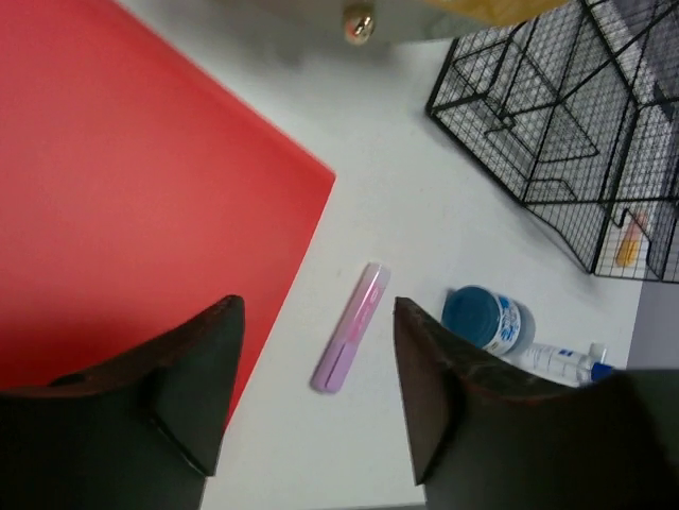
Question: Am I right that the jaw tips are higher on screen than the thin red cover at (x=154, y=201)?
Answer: No.

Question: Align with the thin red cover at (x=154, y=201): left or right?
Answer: Pretty sure it's left.

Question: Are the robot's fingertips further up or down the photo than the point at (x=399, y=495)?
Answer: In the photo, the robot's fingertips appear further up.

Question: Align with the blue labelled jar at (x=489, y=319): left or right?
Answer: Pretty sure it's right.

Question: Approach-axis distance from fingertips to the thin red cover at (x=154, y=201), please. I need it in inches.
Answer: It's 4.5 inches.

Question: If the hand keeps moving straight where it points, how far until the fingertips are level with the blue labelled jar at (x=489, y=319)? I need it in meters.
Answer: 0.123 meters from the fingertips.

